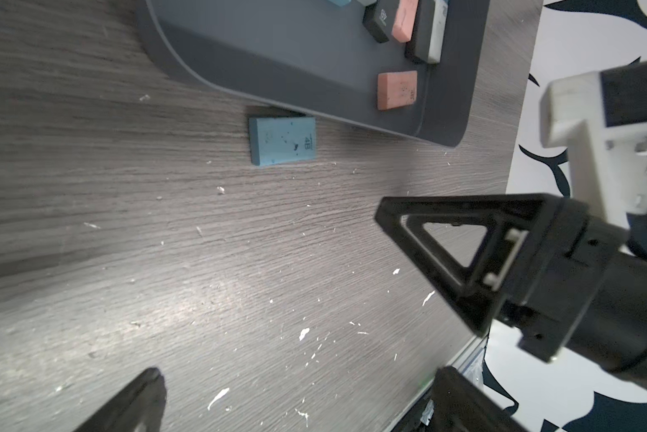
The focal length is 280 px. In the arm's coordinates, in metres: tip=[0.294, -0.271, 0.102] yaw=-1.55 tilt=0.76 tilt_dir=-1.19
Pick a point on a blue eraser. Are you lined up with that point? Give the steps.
Blue eraser: pixel (282, 137)
Going straight down, the gripper lands at: (192, 296)
Offset right in the picture ≈ 0.055 m
Offset up in the picture ≈ 0.082 m
Picture right, in the arm's axes = (cos(yaw), sin(yaw)) = (cos(-1.55), sin(-1.55)) = (0.021, -1.000)
Picture up, in the arm's axes = (-sin(yaw), cos(yaw)) = (1.000, 0.021)
Move = offset right × picture right + offset up × picture up = 0.055 × (0.021, -1.000) + 0.082 × (1.000, 0.021) = (0.083, -0.053) m
Target = tip + move = (0.294, -0.271) + (0.083, -0.053) = (0.377, -0.324) m
Length of the move = √(0.083² + (-0.053)²) = 0.098 m
Lined up (within 0.02 m)? 0.098 ≥ 0.02, so no
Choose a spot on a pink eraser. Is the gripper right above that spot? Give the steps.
Pink eraser: pixel (396, 83)
Going straight down, the gripper lands at: (192, 296)
Offset right in the picture ≈ 0.170 m
Offset up in the picture ≈ 0.125 m
Picture right, in the arm's axes = (cos(yaw), sin(yaw)) = (cos(-1.55), sin(-1.55)) = (0.021, -1.000)
Picture up, in the arm's axes = (-sin(yaw), cos(yaw)) = (1.000, 0.021)
Move = offset right × picture right + offset up × picture up = 0.170 × (0.021, -1.000) + 0.125 × (1.000, 0.021) = (0.129, -0.167) m
Target = tip + move = (0.294, -0.271) + (0.129, -0.167) = (0.423, -0.438) m
Length of the move = √(0.129² + (-0.167)²) = 0.211 m
Lined up (within 0.02 m)? 0.211 ≥ 0.02, so no
